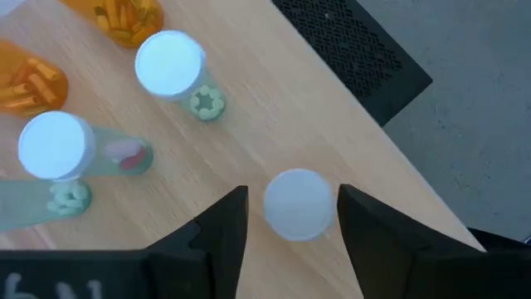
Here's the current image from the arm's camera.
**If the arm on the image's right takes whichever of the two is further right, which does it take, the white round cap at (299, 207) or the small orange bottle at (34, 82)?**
the white round cap

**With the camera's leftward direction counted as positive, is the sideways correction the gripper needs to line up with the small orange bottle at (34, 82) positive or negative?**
positive

